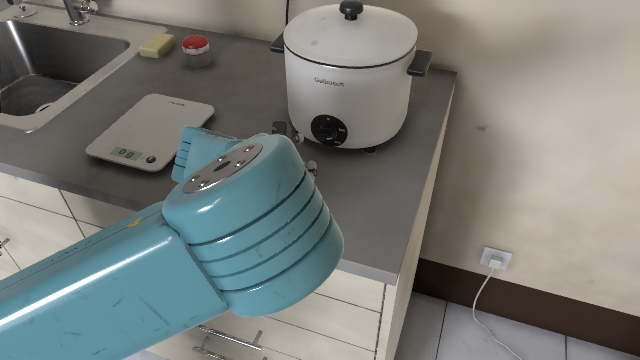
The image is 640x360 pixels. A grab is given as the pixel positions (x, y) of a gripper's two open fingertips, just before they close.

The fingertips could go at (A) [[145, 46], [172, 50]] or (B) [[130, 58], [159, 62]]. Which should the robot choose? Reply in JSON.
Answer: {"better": "A", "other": "misses"}

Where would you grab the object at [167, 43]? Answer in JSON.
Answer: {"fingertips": [[136, 53], [165, 56]]}

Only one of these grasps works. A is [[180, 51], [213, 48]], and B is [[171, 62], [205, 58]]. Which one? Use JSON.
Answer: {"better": "A", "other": "misses"}

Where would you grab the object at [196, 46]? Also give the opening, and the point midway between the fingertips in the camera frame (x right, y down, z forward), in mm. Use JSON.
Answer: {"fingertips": [[178, 53], [215, 50]], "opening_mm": 89, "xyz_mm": [-298, -310, 1151]}

